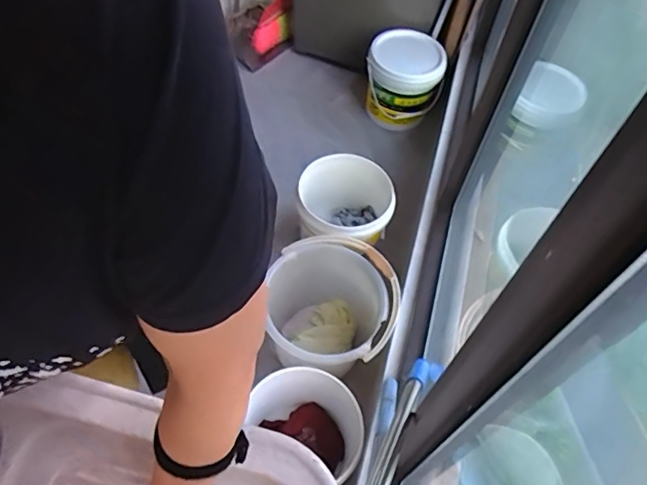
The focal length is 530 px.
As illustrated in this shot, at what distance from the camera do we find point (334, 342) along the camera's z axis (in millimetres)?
1386

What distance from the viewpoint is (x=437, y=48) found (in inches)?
68.35

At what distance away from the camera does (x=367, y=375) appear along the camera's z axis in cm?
113.4

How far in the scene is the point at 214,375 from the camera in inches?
14.06

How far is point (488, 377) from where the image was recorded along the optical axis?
0.592 meters

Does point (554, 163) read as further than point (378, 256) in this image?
Yes

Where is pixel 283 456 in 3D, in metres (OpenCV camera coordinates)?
(-0.041, 0.218, 0.540)

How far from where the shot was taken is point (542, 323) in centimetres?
48.3

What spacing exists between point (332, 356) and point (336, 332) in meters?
0.244

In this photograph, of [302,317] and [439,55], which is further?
[439,55]

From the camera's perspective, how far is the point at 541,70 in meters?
1.734

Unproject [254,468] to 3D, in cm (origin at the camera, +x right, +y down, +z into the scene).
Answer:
(-7.0, 22.8, 53.4)

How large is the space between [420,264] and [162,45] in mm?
1168

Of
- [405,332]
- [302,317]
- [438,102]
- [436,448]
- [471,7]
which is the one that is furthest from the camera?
[438,102]

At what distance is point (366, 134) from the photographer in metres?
1.946

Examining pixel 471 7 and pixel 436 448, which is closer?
pixel 436 448

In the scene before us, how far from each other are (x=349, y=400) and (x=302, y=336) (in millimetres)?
294

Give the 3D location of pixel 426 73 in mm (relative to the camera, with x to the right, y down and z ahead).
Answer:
(327, -538, 1681)

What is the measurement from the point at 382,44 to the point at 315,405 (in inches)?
45.07

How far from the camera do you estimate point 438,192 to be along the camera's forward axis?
1387mm

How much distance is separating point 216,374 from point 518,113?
1.593 metres

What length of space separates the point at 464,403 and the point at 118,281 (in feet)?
1.639

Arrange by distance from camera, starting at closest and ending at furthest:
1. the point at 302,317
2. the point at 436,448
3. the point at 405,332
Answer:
the point at 436,448 → the point at 405,332 → the point at 302,317
